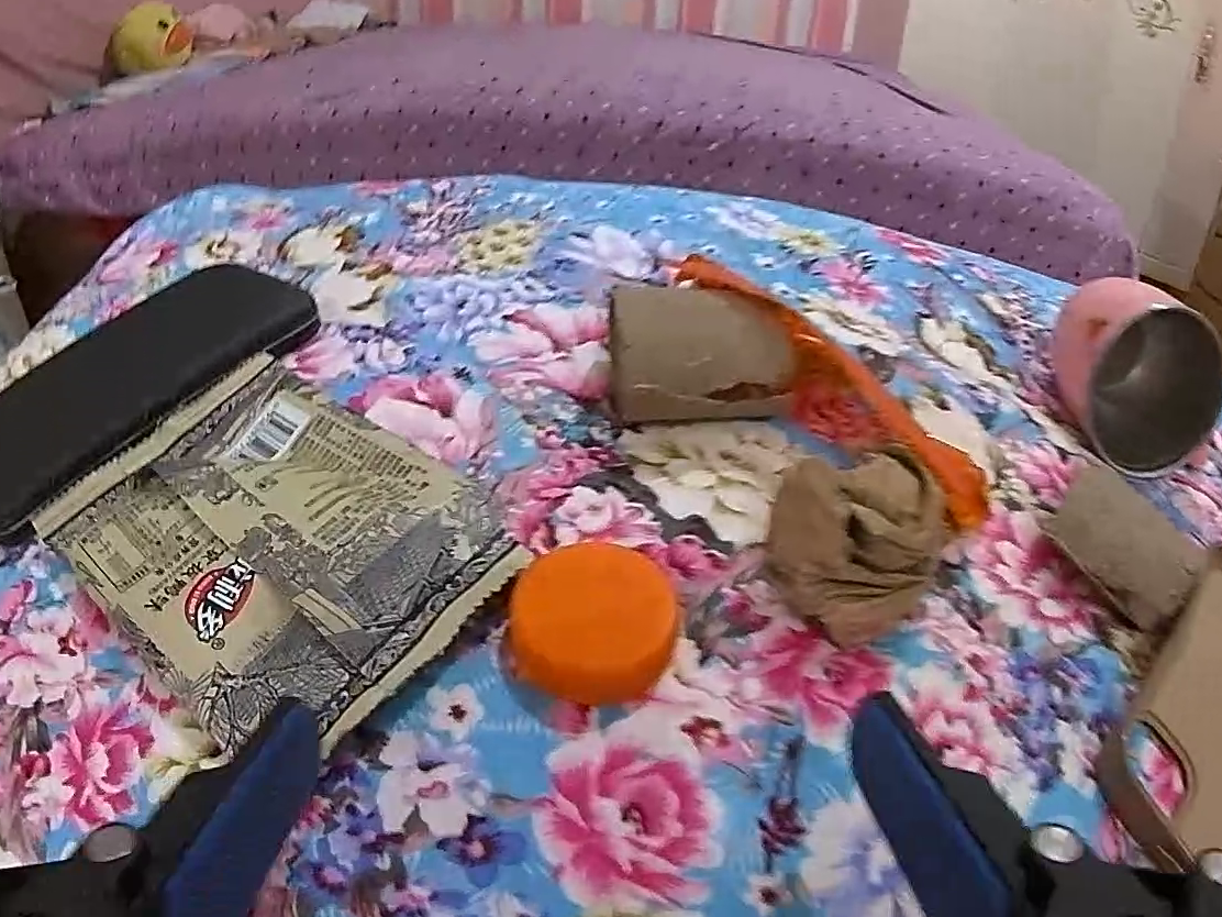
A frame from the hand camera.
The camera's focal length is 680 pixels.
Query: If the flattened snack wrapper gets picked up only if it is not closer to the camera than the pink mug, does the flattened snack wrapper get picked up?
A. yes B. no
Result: B
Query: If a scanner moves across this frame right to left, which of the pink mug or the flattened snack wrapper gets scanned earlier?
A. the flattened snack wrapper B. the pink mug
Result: B
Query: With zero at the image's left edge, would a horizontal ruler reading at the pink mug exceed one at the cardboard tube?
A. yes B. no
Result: A
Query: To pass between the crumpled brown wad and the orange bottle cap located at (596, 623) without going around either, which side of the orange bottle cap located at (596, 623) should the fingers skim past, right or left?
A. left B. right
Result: B
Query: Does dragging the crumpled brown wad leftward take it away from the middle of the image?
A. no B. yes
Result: A
